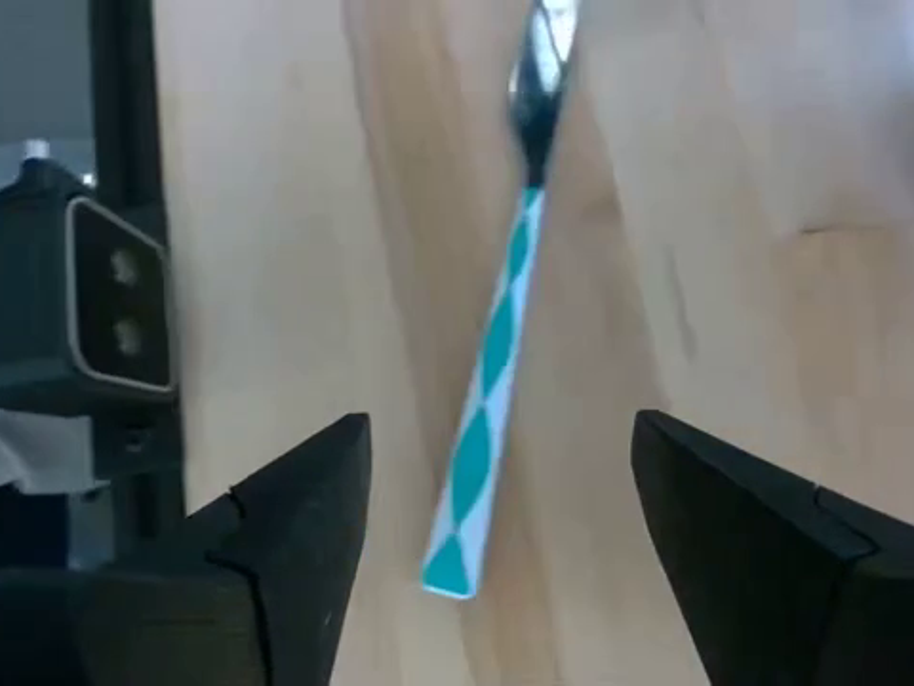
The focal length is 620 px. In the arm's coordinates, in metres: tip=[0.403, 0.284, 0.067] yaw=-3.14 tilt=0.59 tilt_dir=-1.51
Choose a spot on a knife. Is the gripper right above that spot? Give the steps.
Knife: pixel (496, 363)
Where the gripper would land: (504, 458)
Error right in the picture ≈ -0.003 m
Error up in the picture ≈ 0.026 m
Picture right, in the arm's axes = (cos(yaw), sin(yaw)) = (cos(-3.14), sin(-3.14)) = (-1.000, -0.002)
Picture up, in the arm's axes = (-sin(yaw), cos(yaw)) = (0.002, -1.000)
Move = error right × picture right + error up × picture up = -0.003 × (-1.000, -0.002) + 0.026 × (0.002, -1.000) = (0.003, -0.026) m
New position = tip + move = (0.403, 0.284) + (0.003, -0.026) = (0.406, 0.258) m
Length of the move = √(0.003² + (-0.026)²) = 0.026 m
Lined up (within 0.02 m)? 0.026 ≥ 0.02, so no
